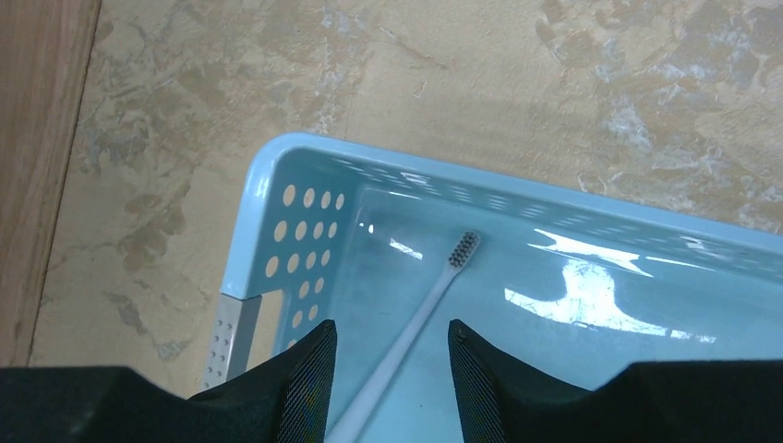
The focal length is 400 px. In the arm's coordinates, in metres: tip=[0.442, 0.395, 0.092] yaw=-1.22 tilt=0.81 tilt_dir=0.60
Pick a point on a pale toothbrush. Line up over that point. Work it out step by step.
Pale toothbrush: pixel (429, 305)
Going straight down, the gripper lands at: (426, 299)
Error right in the picture ~ 0.002 m
Error up in the picture ~ -0.004 m
Picture right, in the arm's axes = (cos(yaw), sin(yaw)) = (cos(-1.22), sin(-1.22)) = (0.344, -0.939)
Picture up, in the arm's axes = (-sin(yaw), cos(yaw)) = (0.939, 0.344)
Move = error right * picture right + error up * picture up = 0.002 * (0.344, -0.939) + (-0.004) * (0.939, 0.344) = (-0.003, -0.003) m
Goal = tip + move = (0.442, 0.395) + (-0.003, -0.003) = (0.439, 0.392) m
Distance to move = sqrt((-0.003)**2 + (-0.003)**2) = 0.004 m
Lined up to begin with (within 0.02 m)? 0.004 < 0.02, so yes
